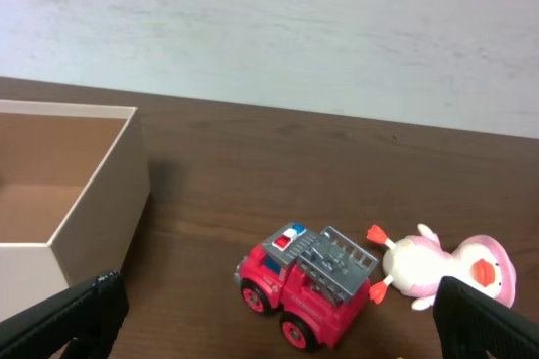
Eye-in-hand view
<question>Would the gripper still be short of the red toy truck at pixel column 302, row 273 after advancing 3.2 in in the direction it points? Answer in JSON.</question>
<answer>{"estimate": true}</answer>
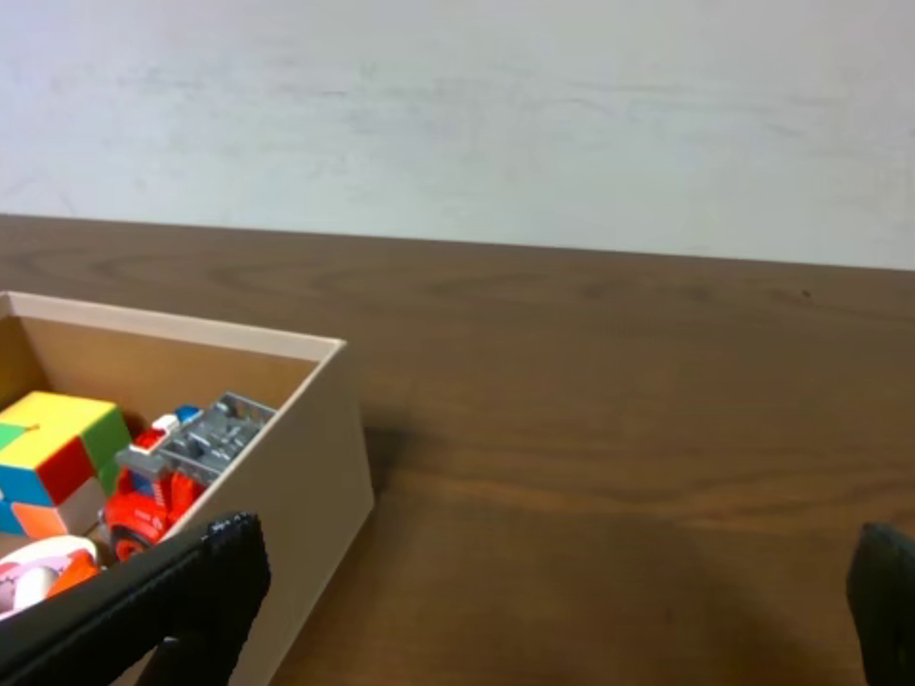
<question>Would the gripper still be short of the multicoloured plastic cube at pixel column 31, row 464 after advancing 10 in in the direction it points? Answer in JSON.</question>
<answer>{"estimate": false}</answer>
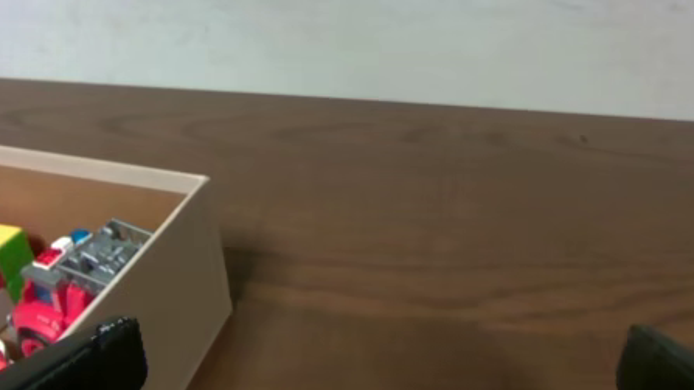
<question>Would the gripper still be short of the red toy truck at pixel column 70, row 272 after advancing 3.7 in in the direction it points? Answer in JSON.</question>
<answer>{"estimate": true}</answer>
